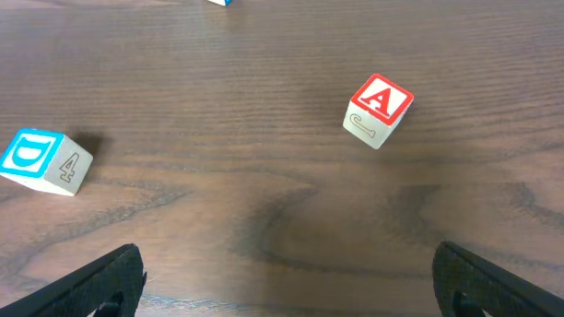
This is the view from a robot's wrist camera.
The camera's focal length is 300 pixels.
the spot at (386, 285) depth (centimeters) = 17
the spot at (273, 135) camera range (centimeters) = 21
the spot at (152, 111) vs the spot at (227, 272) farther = spot at (152, 111)
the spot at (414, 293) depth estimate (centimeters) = 16
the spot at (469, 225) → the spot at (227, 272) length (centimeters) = 15
